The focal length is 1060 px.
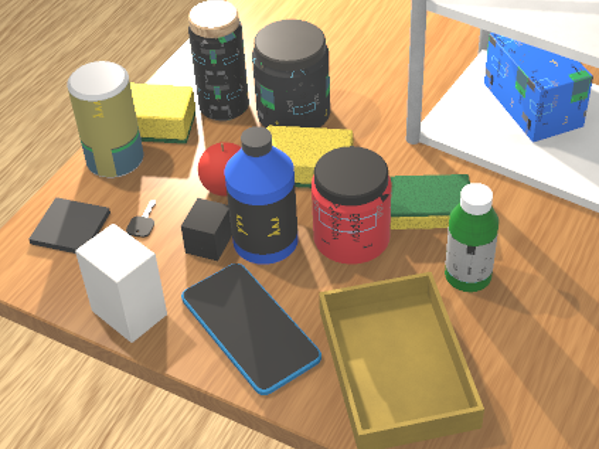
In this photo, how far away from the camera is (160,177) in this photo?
47.39 inches

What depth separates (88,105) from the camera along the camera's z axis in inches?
44.26

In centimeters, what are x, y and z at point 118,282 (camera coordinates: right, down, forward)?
(-16.6, 5.3, 98.0)

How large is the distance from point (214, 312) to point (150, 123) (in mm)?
276

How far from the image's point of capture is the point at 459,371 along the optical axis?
0.99m

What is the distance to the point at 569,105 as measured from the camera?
3.869 ft

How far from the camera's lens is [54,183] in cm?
120.4

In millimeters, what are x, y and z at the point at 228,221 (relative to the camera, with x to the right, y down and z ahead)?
(-74, -3, 1117)

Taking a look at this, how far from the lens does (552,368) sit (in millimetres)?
1005

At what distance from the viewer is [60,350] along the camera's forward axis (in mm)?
2193

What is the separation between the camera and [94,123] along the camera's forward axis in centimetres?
114.3

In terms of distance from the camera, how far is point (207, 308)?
3.484 feet

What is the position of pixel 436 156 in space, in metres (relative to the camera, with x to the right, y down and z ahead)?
(0.158, -0.078, 1.209)

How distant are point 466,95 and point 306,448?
0.50 meters
